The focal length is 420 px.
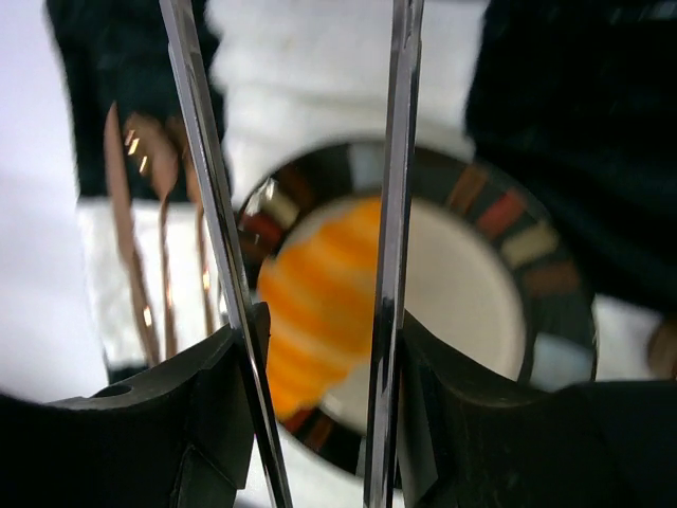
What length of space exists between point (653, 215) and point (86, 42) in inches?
13.90

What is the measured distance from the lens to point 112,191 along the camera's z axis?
0.319 metres

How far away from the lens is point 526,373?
0.221 m

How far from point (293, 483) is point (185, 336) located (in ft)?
0.480

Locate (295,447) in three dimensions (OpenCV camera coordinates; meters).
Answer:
(-0.034, 0.145, 0.318)

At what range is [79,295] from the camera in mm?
391

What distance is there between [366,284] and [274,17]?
0.152 meters

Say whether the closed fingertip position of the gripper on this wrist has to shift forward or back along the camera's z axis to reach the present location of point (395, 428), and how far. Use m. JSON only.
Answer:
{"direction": "back", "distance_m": 0.031}

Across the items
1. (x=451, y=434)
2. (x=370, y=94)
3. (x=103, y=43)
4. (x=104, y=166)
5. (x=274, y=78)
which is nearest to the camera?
(x=451, y=434)

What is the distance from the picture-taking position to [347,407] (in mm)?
283

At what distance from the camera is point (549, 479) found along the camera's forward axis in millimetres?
39

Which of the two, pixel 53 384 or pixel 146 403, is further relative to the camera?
pixel 53 384

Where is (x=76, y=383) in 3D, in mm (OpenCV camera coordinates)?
(-281, 135, 441)

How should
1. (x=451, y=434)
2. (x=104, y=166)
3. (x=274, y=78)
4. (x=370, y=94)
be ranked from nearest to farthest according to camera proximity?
(x=451, y=434) → (x=370, y=94) → (x=274, y=78) → (x=104, y=166)

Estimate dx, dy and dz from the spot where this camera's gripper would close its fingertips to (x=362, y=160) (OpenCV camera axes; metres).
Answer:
(0.017, -0.070, 0.070)

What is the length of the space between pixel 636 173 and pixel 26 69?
1.425 ft

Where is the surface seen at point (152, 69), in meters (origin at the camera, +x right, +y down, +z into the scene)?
(-0.124, -0.124, 0.273)

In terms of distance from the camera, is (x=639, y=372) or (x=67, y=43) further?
(x=67, y=43)

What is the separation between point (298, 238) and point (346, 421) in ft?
0.425

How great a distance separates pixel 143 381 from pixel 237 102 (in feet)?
0.709

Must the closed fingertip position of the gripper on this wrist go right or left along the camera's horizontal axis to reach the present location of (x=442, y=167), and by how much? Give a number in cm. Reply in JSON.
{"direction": "right", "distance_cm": 5.5}

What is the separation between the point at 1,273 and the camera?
0.440 m

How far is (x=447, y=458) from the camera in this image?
64 millimetres

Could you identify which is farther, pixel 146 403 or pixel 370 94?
pixel 370 94

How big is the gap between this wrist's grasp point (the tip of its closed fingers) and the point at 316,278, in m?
0.070

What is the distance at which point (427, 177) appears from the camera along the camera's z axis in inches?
8.25

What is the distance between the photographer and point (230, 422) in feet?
0.318
